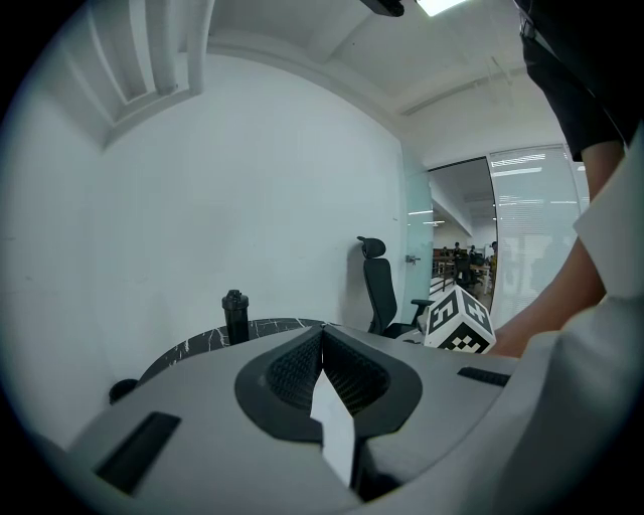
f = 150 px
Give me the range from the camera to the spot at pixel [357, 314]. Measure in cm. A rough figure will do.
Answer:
Depth: 120 cm.
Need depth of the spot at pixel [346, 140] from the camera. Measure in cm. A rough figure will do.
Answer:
That's 103 cm.
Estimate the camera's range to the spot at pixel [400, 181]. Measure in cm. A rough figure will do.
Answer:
Estimated at 141 cm.
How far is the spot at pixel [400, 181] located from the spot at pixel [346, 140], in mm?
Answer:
Approximately 752 mm.
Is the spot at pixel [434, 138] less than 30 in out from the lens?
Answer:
nope
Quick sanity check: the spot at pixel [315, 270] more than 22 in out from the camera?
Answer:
yep
